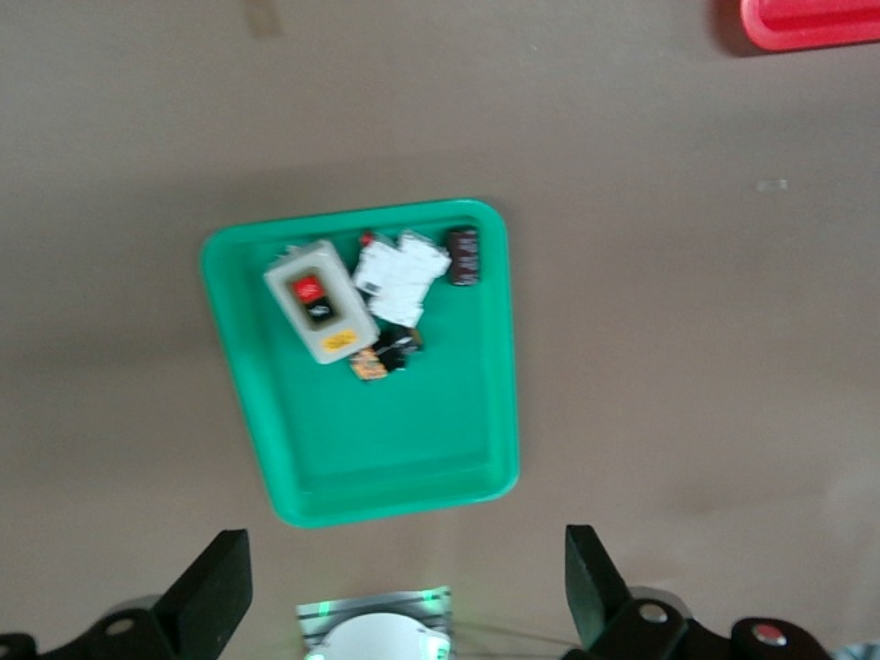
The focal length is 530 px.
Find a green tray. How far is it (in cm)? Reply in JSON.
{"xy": [352, 450], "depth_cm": 57.5}
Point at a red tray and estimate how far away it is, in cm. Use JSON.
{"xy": [777, 24], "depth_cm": 43.7}
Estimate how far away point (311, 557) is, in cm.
63.3
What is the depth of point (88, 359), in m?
0.498
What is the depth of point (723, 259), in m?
0.529
